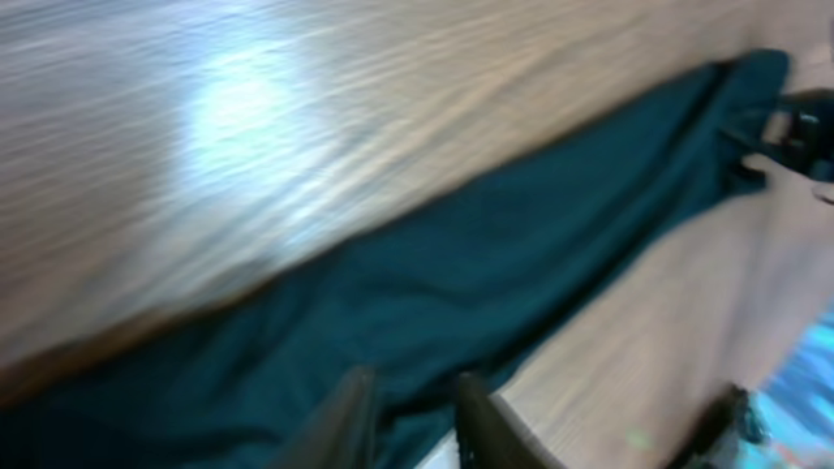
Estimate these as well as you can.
Q1. What about the dark fabric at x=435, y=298, within 10 centimeters of the jaw tips? True or false?
A1. False.

